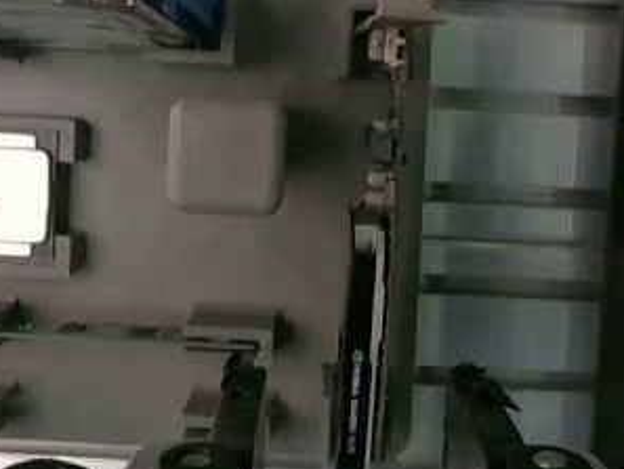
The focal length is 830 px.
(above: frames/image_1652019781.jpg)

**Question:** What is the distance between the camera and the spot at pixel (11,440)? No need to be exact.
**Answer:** approx. 37 cm

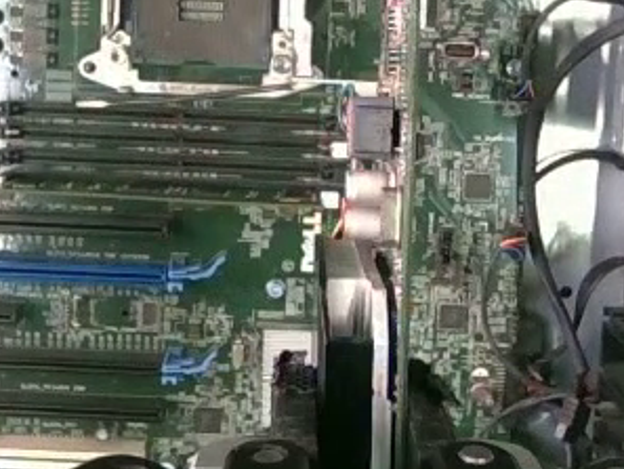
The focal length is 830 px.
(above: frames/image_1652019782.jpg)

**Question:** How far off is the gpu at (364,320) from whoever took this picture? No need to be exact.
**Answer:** approx. 14 cm

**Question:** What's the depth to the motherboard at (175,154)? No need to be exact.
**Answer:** approx. 35 cm

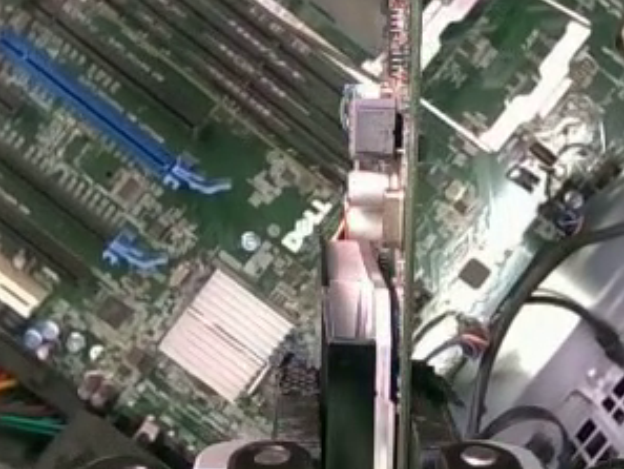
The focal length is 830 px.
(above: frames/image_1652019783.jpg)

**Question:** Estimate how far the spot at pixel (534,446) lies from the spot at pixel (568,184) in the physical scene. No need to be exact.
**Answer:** approx. 12 cm

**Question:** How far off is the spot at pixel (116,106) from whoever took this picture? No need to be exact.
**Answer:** approx. 35 cm

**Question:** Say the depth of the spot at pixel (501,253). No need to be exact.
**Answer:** approx. 36 cm

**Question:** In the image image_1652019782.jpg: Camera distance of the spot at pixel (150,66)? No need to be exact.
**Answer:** approx. 35 cm

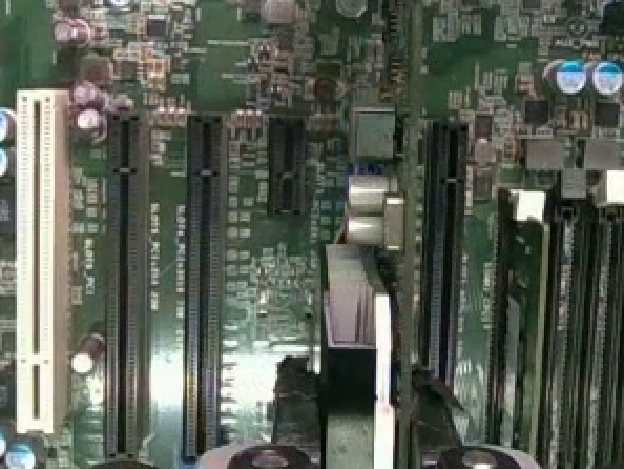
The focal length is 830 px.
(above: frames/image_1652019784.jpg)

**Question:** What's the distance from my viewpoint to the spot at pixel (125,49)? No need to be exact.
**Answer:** approx. 21 cm

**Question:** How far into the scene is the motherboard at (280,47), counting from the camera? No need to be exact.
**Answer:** approx. 21 cm

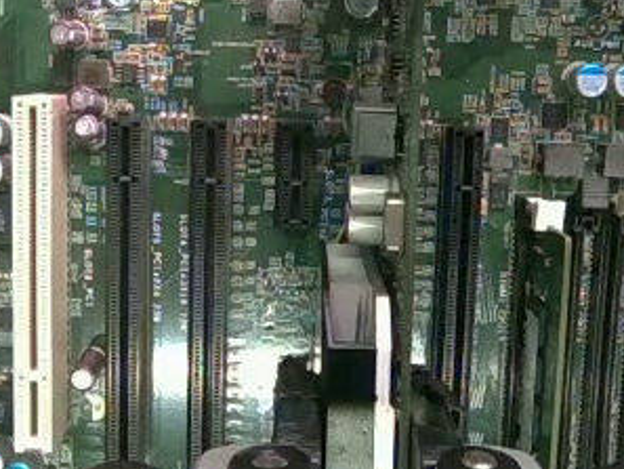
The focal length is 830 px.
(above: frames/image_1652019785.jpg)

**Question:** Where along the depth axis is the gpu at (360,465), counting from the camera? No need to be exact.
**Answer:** approx. 14 cm

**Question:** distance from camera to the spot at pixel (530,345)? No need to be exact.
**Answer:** approx. 21 cm

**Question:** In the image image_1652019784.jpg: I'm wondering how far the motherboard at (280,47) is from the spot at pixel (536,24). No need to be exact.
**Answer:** approx. 7 cm

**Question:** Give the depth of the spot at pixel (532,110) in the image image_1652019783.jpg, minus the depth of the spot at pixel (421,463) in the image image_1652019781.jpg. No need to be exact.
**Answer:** -7 cm

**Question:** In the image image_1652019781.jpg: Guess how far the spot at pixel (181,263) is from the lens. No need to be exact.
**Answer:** approx. 35 cm

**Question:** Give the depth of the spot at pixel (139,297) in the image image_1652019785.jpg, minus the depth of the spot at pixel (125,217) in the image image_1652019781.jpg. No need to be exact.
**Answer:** -14 cm

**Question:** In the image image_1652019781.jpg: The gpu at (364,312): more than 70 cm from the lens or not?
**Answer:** no

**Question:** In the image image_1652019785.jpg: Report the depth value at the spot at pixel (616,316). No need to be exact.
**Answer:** approx. 21 cm

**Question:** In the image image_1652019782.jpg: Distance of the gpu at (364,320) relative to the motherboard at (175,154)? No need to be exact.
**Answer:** approx. 23 cm

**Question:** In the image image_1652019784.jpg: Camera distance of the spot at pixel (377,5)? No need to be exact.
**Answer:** approx. 21 cm

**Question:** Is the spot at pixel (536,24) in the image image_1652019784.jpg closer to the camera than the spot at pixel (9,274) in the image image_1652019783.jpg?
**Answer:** yes

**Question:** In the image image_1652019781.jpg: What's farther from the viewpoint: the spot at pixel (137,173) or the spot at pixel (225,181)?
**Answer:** the spot at pixel (137,173)

